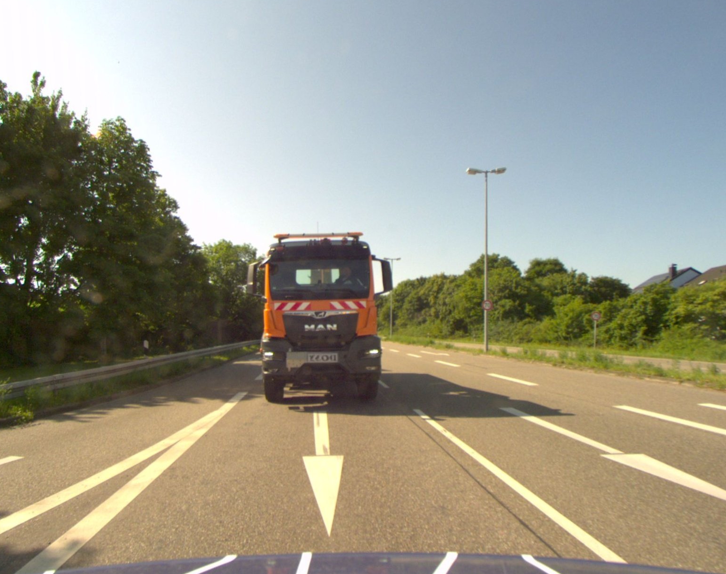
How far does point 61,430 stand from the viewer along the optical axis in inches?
277

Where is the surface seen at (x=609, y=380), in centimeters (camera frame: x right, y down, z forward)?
(697, 274, 1317)

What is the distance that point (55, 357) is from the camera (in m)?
19.1

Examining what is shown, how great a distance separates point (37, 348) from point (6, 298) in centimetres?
500

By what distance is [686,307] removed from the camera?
30.2 metres

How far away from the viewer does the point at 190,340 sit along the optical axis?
3000 centimetres

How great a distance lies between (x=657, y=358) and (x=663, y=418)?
65.7ft

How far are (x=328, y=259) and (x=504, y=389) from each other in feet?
20.3

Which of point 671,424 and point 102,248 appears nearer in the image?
point 671,424

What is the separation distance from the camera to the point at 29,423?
7.14 m

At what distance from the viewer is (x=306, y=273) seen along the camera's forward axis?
999 cm

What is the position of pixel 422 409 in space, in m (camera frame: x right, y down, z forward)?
(1.17, 2.52, 8.78)

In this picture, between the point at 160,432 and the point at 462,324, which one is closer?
the point at 160,432

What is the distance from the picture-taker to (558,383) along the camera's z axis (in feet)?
41.7

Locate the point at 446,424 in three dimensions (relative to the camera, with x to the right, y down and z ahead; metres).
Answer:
(1.38, 2.38, 7.41)

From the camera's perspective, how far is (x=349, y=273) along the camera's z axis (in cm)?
1013

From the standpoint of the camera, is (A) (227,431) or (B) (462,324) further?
(B) (462,324)

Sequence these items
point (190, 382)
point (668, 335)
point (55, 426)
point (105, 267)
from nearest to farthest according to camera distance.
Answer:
point (55, 426) → point (190, 382) → point (105, 267) → point (668, 335)

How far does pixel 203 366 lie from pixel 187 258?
458 inches

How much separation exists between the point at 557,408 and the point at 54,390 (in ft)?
35.2

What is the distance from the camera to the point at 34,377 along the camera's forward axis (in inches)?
519

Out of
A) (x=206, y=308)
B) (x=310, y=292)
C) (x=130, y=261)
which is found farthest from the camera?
(x=206, y=308)

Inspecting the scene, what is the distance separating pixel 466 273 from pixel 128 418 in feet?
205
